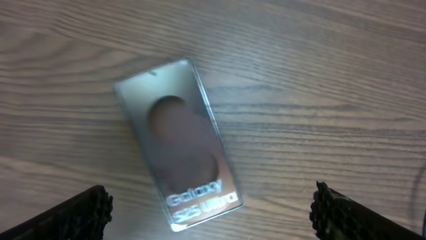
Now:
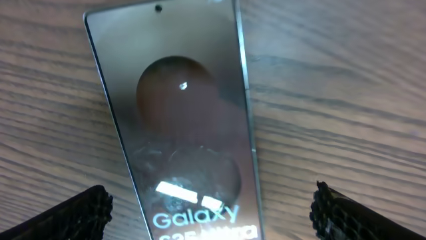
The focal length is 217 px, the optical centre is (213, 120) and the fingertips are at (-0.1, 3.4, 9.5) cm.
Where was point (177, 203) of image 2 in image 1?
[181, 186]
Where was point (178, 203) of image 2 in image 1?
[182, 186]
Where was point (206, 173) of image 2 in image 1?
[196, 161]
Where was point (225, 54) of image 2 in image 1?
[192, 90]
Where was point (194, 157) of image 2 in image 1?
[186, 154]
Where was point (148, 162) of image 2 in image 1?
[160, 162]
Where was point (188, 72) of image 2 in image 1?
[174, 103]
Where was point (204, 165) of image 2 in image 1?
[193, 157]
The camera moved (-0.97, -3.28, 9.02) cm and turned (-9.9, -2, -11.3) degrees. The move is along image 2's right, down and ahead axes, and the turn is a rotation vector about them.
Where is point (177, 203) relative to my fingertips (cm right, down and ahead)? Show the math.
Match in image 1: (181, 186)
Lens distortion: small
Corrected for the turn = (181, 186) rotated by (9.9, 2, 11.3) degrees = (181, 140)
Shift in y = 140 - 203 = -63 px
Pixels from centre = 140 - 120 = 20 px
Depth = (focal length · move down - pixels from centre · move ahead) / shift = (217 · (-3.28) - 20 · 9.02) / (-63) = (-711.76 - 180.4) / (-63) = -892.16 / (-63) = 14.2 cm
Right of the camera = (x - centre x) · depth / focal length = (177 - 213) · 14.2 / 217 = -2.4 cm
Down from the camera = (y - centre y) · depth / focal length = (203 - 120) · 14.2 / 217 = 5.4 cm
Offset = (right, down, depth) - fingertips = (-2.4, 5.4, 14.2) - (-0.1, 3.4, 9.5) = (-2.3, 2.0, 4.7) cm
Is that point where the fingertips would close? no
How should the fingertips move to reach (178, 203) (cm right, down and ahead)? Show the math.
Match in image 1: (182, 186)
Lens distortion: small
Corrected for the turn = (182, 186) rotated by (9.9, 2, 11.3) degrees = (182, 140)
Shift in y = 140 - 203 = -63 px
Pixels from centre = 140 - 120 = 20 px
Depth = (focal length · move down - pixels from centre · move ahead) / shift = (217 · (-3.28) - 20 · 9.02) / (-63) = (-711.76 - 180.4) / (-63) = -892.16 / (-63) = 14.2 cm
Right of the camera = (x - centre x) · depth / focal length = (178 - 213) · 14.2 / 217 = -2.3 cm
Down from the camera = (y - centre y) · depth / focal length = (203 - 120) · 14.2 / 217 = 5.4 cm
Offset = (right, down, depth) - fingertips = (-2.3, 5.4, 14.2) - (-0.1, 3.4, 9.5) = (-2.2, 2.0, 4.7) cm
Is that point where the fingertips would close? no
